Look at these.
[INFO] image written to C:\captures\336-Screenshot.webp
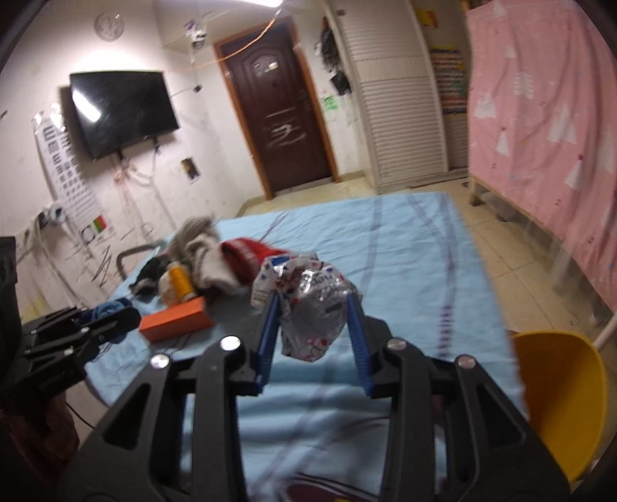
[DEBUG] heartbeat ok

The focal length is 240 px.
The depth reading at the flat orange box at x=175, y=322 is 20.6 centimeters.
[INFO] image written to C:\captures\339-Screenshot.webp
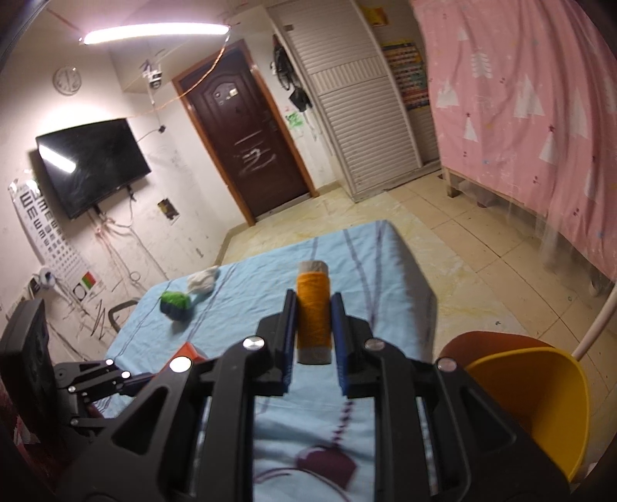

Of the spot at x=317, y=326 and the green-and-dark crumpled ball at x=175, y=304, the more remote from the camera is the green-and-dark crumpled ball at x=175, y=304.
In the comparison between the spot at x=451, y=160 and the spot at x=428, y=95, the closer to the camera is the spot at x=451, y=160.
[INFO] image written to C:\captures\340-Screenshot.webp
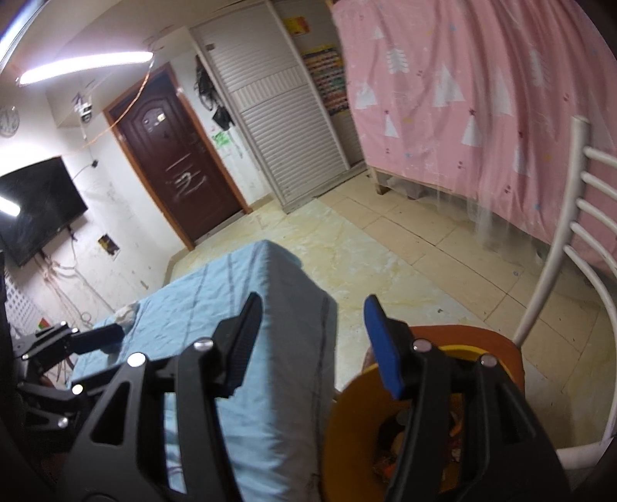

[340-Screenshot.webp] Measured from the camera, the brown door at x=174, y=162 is 220.0 centimeters away.
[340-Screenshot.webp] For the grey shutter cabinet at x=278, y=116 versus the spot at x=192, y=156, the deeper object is the spot at x=192, y=156.
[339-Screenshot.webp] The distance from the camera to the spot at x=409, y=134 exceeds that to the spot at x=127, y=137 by 60.6 centimeters.
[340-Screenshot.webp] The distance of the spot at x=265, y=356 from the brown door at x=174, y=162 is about 269.0 centimeters.
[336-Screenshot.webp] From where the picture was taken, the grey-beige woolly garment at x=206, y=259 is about 23.5 centimeters away.
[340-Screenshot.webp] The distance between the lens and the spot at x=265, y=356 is 19.2 centimeters.
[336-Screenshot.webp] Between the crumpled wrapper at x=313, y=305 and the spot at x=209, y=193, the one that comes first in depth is the crumpled wrapper at x=313, y=305.
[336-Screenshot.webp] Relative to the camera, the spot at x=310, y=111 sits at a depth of 234.1 centimeters.
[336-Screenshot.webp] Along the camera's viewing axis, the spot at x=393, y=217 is 29.7 centimeters out.
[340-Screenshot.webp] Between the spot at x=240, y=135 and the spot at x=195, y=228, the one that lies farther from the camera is the spot at x=195, y=228.
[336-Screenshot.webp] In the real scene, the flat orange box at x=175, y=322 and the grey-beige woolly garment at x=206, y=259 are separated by 7.7 centimeters, point to point.
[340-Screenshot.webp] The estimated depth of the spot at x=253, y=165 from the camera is 247.0 centimeters.
